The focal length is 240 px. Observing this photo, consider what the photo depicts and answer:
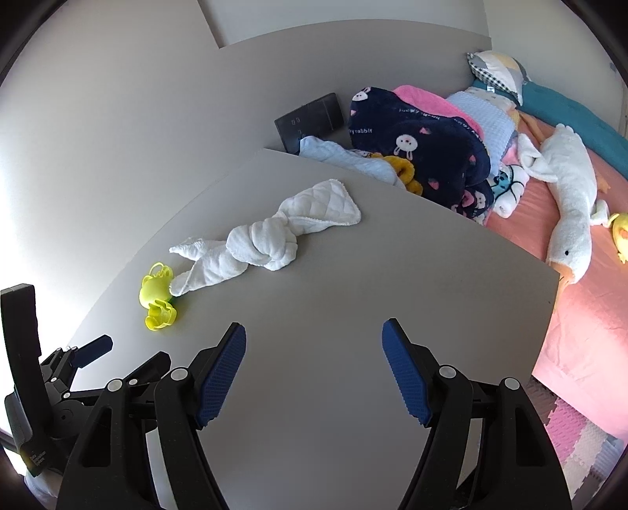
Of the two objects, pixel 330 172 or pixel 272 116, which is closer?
pixel 330 172

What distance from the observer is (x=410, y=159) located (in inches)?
14.61

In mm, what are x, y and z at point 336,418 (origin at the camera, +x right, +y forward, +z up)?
(16, 143, -108)

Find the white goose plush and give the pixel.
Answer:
(565, 204)

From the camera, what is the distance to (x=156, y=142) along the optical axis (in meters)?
0.281

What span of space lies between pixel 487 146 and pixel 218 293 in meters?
0.696

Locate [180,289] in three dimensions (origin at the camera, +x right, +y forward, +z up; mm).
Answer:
(-135, 219, -26)

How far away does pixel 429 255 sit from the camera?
198 mm

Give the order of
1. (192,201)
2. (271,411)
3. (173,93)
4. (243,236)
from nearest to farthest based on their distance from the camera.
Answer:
1. (271,411)
2. (243,236)
3. (173,93)
4. (192,201)

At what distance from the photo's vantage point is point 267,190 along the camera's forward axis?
0.322 m

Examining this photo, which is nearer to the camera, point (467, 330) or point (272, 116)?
point (467, 330)

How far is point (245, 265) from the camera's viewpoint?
227 millimetres

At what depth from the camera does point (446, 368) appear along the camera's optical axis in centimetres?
7.4

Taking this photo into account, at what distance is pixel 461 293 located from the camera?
169 mm

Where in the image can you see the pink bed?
(581, 326)

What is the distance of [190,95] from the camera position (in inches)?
10.74

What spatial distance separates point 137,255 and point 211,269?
23.7 centimetres

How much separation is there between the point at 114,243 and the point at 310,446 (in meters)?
0.404

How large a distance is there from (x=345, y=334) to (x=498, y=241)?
17.2 centimetres
